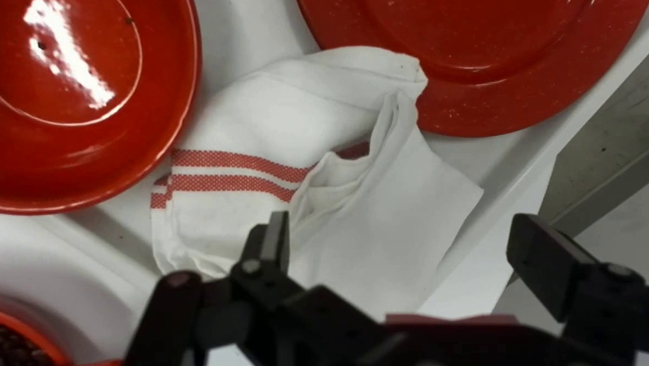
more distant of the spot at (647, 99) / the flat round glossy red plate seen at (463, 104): spot at (647, 99)
